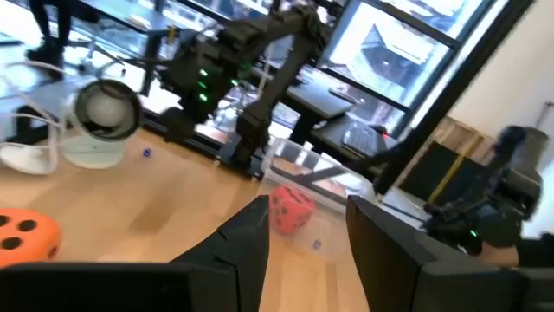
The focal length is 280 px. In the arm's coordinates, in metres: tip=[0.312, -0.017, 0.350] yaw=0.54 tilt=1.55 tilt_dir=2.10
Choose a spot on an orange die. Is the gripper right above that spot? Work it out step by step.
Orange die: pixel (29, 230)
Where the gripper would land: below the image
Error right in the image: about -0.202 m
Error up in the image: about 0.167 m
Image right, in the arm's axes = (cos(yaw), sin(yaw)) = (cos(0.54), sin(0.54)) = (0.858, 0.514)
Image up, in the arm's axes = (-sin(yaw), cos(yaw)) = (-0.514, 0.858)
Move = error right * image right + error up * image up = -0.202 * (0.858, 0.514) + 0.167 * (-0.514, 0.858) = (-0.259, 0.039) m
New position = tip + move = (0.312, -0.017) + (-0.259, 0.039) = (0.053, 0.022) m
Length of the move = sqrt((-0.259)^2 + 0.039^2) = 0.262 m
Lined up (within 0.02 m)? 0.262 >= 0.02, so no
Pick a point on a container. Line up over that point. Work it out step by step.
Container: pixel (306, 202)
Where the gripper would land: below the image
Error right in the image: about 0.135 m
Error up in the image: about 0.384 m
Image right, in the arm's axes = (cos(yaw), sin(yaw)) = (cos(0.54), sin(0.54)) = (0.858, 0.514)
Image up, in the arm's axes = (-sin(yaw), cos(yaw)) = (-0.514, 0.858)
Move = error right * image right + error up * image up = 0.135 * (0.858, 0.514) + 0.384 * (-0.514, 0.858) = (-0.082, 0.399) m
New position = tip + move = (0.312, -0.017) + (-0.082, 0.399) = (0.230, 0.382) m
Length of the move = sqrt((-0.082)^2 + 0.399^2) = 0.407 m
Lined up before the move (within 0.02 m)? 0.407 >= 0.02, so no
